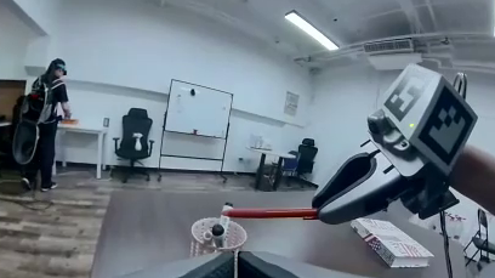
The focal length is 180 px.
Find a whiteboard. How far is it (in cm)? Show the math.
Location: (198, 109)
Edges: (168, 104), (229, 115)
Size in the image = √((229 - 168)² + (115 - 104)²) = 62 px
True size ≈ 114.3 cm
Distance = focal length × true size / size in the image = 180 × 114.3 / 62 = 331.8 cm
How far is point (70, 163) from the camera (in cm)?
253.7
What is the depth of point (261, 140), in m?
3.54
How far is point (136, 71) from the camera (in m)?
2.68
